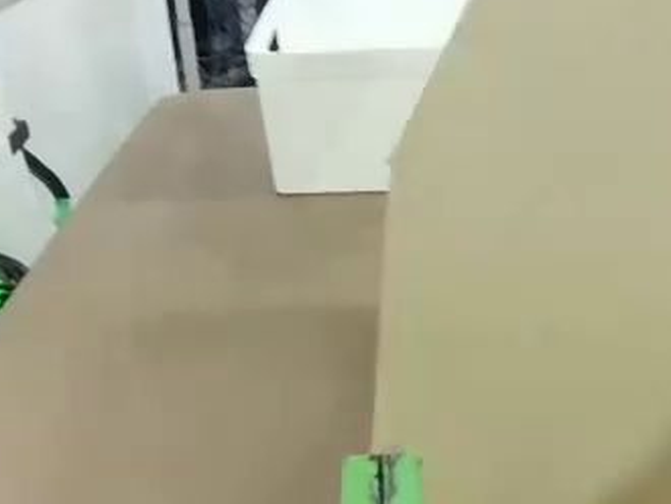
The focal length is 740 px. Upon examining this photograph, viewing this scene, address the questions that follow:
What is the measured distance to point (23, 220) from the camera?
80.4 cm

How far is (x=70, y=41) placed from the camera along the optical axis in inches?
73.10

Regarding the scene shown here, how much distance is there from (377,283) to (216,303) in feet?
0.41

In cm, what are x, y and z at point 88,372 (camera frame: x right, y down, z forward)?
(-17.4, 8.5, 49.6)

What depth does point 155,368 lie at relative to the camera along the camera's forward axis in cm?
49.7

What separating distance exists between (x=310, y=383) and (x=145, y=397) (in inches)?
4.37

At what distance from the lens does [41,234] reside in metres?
0.84

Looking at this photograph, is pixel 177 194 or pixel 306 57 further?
pixel 177 194

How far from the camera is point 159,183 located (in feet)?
2.39

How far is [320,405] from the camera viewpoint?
18.13 inches

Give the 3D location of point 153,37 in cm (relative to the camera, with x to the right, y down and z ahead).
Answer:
(-49.7, -58.9, 192.3)

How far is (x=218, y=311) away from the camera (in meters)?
0.55

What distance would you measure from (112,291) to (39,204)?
319mm

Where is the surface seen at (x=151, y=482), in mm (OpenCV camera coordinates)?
(-109, 137, 414)

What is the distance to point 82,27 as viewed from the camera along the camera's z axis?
184.8cm

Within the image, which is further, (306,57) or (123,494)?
(306,57)

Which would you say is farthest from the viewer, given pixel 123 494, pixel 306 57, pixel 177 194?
pixel 177 194

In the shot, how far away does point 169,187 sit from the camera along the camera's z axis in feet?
2.35

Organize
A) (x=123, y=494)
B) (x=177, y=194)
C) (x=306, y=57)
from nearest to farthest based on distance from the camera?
(x=123, y=494)
(x=306, y=57)
(x=177, y=194)

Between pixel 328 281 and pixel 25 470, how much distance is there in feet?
0.88

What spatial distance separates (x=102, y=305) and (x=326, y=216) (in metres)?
0.21

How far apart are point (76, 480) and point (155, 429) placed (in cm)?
6.1

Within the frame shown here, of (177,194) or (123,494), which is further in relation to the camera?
(177,194)
